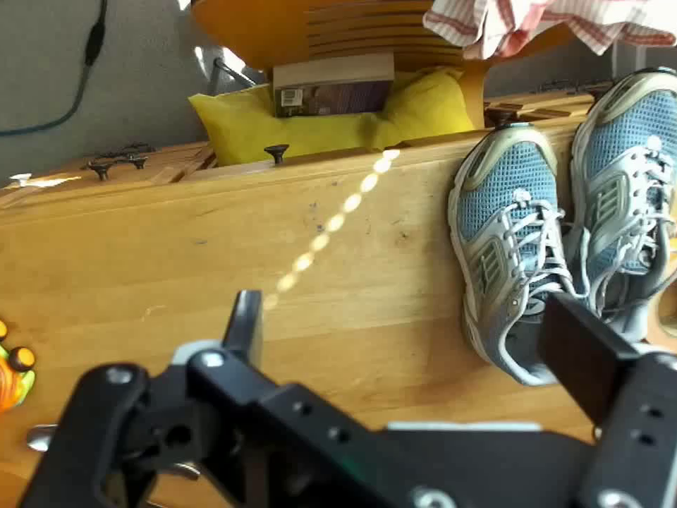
how far away is the thick block seen at x=340, y=81 from the camera in this shot
Answer: approx. 77.5 centimetres
What depth does the camera see the spot at pixel x=57, y=464 at?
Answer: approx. 8.1 centimetres
How long would a straight line from the yellow cushion seen at x=438, y=113 to the thick block seen at x=340, y=81 be?
Answer: approx. 15.5 centimetres
which is nearer, the yellow cushion seen at x=438, y=113 or the spot at pixel x=160, y=298
Answer: the spot at pixel x=160, y=298
Estimate, in the real 3D scene, the distance from the spot at pixel x=57, y=464 to the spot at pixel x=541, y=80.
Answer: approx. 138.4 centimetres
Where along the depth axis is the spot at pixel x=541, y=80, counting from the camera?
Answer: approx. 127.8 centimetres
Need the closer of the spot at pixel x=630, y=451 and the spot at pixel x=400, y=221 to the camera.
Answer: the spot at pixel x=630, y=451
what depth is the spot at pixel x=334, y=23 at
Answer: approx. 68.0 centimetres
